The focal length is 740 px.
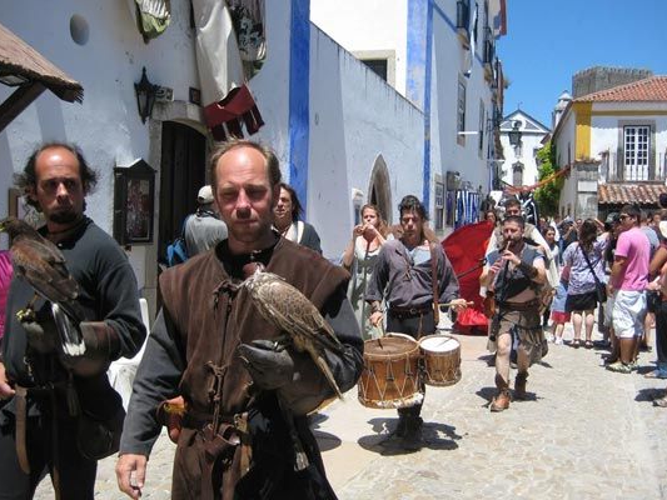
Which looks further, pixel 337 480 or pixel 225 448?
pixel 337 480

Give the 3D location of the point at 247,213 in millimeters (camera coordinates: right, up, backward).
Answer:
(-264, 113, -2256)

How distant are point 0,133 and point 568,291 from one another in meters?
8.19

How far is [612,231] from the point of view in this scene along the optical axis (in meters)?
10.3

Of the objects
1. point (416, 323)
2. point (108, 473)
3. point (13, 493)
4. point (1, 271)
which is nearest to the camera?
point (13, 493)

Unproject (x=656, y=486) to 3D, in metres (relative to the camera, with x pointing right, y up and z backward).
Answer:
(2.18, -1.60, -4.92)

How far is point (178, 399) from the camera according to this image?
2288 mm

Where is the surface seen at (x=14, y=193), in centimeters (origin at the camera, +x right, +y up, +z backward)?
(-230, 41, -535)

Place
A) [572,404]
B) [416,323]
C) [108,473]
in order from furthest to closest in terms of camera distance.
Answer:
[572,404]
[416,323]
[108,473]

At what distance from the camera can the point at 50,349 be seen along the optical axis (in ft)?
8.50

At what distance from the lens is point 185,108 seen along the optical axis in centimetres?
747

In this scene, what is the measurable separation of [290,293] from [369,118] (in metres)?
12.1

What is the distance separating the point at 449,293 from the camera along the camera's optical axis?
602 cm

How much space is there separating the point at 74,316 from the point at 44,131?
11.8 feet

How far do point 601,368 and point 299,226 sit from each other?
5.30m

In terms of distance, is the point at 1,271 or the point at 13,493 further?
the point at 1,271

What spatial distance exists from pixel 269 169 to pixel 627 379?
7345 millimetres

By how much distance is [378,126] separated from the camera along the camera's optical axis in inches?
570

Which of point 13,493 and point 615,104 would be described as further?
point 615,104

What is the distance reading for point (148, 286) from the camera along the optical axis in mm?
7157

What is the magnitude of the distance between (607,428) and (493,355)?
10.6 feet

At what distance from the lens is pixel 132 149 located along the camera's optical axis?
22.3 feet

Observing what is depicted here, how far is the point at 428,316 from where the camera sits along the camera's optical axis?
6.05 meters
